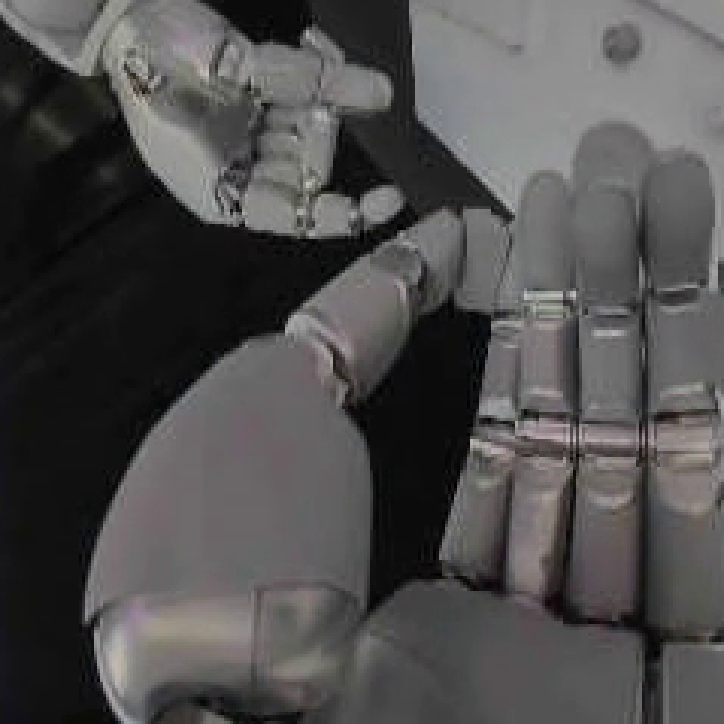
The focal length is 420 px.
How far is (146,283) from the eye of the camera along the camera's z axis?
1.061m

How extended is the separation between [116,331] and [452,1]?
103.7 centimetres

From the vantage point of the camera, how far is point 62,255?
48.79 inches

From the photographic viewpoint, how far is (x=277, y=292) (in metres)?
0.949

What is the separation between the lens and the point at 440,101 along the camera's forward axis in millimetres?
326

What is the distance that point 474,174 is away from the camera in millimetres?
332

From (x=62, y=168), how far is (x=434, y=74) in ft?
4.700

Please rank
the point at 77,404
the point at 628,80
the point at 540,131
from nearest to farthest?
1. the point at 628,80
2. the point at 540,131
3. the point at 77,404

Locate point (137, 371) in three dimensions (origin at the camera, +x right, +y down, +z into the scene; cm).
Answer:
(-52.7, 1.9, 91.1)

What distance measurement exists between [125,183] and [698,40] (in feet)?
5.052

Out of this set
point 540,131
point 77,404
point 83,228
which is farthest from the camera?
point 83,228

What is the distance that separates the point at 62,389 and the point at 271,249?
0.623 m

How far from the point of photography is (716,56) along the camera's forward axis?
10.5 centimetres

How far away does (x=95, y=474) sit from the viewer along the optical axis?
31.31 inches

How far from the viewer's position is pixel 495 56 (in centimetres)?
23.4

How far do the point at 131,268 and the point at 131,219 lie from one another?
22.2 cm

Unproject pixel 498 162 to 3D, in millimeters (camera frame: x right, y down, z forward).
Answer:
(101, -122, 290)

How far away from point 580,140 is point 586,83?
2.6 cm

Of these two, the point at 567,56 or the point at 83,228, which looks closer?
the point at 567,56

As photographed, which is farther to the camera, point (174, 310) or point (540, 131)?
point (174, 310)

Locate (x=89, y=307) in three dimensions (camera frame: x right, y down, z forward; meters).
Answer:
(-0.789, -0.118, 1.069)

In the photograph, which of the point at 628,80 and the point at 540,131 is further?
the point at 540,131

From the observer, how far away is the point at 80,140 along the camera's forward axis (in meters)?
1.167
